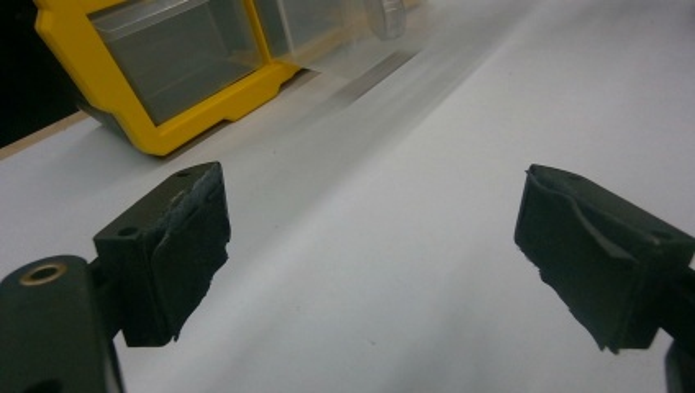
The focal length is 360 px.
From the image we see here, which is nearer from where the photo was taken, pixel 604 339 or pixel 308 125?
pixel 604 339

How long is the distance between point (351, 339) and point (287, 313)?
3.2 cm

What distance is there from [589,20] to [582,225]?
0.37 meters

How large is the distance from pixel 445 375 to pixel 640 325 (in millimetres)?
77

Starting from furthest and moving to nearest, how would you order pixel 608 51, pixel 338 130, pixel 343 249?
pixel 608 51 > pixel 338 130 > pixel 343 249

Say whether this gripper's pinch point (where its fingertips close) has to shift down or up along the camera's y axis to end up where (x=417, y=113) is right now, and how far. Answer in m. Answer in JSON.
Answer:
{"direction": "up", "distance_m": 0.068}

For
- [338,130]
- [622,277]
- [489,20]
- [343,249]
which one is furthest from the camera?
[489,20]

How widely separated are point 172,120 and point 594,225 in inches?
10.93

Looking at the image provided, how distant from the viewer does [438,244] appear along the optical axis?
172 mm

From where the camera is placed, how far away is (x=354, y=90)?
309 mm

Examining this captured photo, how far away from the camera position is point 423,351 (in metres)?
0.14

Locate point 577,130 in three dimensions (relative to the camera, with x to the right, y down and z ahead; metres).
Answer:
(0.144, -0.041, 0.219)

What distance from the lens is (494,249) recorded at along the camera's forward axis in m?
0.17

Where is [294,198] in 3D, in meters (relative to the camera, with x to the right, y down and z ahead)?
(-0.031, 0.002, 0.216)

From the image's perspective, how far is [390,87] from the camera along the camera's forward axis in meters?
0.30

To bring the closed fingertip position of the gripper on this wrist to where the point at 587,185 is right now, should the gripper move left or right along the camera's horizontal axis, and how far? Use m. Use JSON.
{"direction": "right", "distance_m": 0.045}

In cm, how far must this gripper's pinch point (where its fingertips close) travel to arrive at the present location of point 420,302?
5.9

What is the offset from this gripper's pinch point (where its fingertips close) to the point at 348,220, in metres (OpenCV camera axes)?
(-0.009, 0.007, 0.082)

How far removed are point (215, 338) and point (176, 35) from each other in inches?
8.48

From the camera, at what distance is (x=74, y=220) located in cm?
23.9

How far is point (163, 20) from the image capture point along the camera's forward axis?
24.0cm

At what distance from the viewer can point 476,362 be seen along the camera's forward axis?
0.13 meters

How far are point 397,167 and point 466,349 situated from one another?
0.382 ft

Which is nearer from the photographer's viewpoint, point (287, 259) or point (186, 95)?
point (287, 259)

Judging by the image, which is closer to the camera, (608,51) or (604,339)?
(604,339)

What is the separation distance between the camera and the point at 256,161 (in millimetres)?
254

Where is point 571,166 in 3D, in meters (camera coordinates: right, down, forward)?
(0.126, -0.017, 0.197)
